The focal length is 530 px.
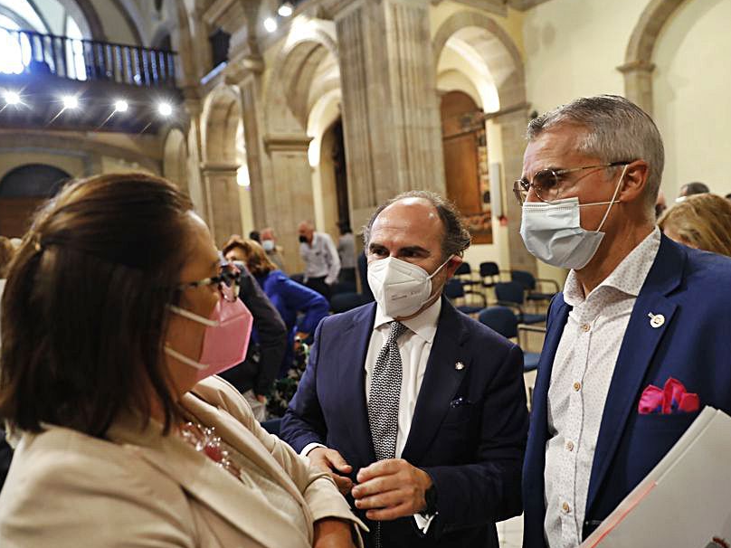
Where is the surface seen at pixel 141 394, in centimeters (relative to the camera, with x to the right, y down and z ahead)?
(-37, 20, 88)

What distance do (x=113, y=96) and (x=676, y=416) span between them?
1555 centimetres

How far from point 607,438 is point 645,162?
25.9 inches

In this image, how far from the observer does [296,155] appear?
1129cm

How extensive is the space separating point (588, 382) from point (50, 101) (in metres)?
15.5

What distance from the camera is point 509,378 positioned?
158 cm

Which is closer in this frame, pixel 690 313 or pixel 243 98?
pixel 690 313

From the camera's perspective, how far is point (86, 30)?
1689 centimetres

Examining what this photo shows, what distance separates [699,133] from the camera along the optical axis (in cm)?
763

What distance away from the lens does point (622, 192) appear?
1.28 m

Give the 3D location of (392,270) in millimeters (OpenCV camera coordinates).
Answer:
(85, -10, 1677)

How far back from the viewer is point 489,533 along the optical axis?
5.38 ft

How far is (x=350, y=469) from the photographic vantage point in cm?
143

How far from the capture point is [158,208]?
0.91 metres

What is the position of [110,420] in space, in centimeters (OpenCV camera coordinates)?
(-39, 23, 83)

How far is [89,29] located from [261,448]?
63.9 feet

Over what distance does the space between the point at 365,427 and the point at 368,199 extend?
22.3ft

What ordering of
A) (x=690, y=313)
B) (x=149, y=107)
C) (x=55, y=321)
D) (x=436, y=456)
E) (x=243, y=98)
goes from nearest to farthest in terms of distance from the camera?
(x=55, y=321), (x=690, y=313), (x=436, y=456), (x=243, y=98), (x=149, y=107)

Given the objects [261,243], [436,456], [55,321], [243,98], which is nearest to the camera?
[55,321]

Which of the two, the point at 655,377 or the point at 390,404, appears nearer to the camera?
the point at 655,377

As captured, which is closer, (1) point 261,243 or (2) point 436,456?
(2) point 436,456

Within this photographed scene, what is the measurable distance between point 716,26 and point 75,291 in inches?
356

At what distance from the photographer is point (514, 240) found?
32.0 ft
